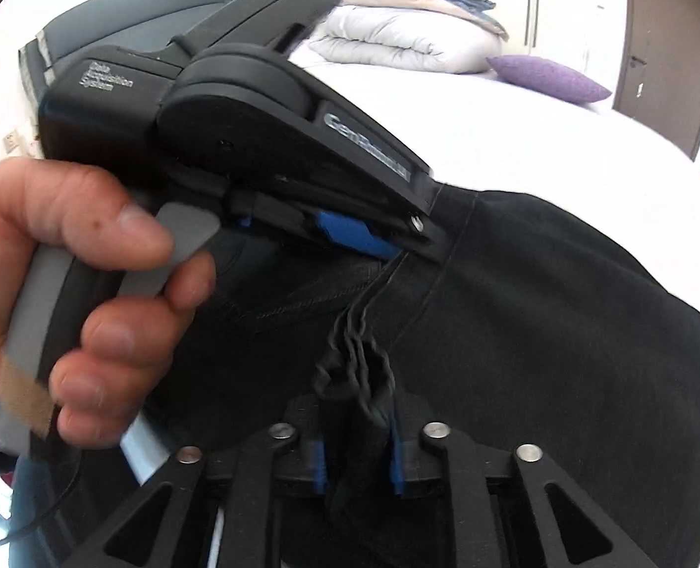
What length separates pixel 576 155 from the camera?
0.979ft

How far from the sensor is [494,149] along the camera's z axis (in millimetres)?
294

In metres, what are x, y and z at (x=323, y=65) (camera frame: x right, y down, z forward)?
(-0.109, -0.853, 0.956)

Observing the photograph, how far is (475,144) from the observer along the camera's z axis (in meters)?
0.304

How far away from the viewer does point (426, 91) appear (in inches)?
20.53

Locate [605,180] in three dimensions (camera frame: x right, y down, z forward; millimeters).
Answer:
(301, -128, 250)

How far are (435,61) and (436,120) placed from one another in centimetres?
53.0

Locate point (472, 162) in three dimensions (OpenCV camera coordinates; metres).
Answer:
(0.121, -0.122, 0.268)

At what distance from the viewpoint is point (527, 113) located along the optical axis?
436 millimetres

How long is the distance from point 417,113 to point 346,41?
2.585 feet

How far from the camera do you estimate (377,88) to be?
1.795 ft

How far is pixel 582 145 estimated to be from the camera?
0.328 metres

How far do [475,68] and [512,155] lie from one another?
2.087 feet

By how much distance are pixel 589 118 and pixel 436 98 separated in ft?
1.450

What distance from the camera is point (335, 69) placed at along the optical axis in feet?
2.911

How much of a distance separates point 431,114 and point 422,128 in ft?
0.260

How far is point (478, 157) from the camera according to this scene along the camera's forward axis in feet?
0.905
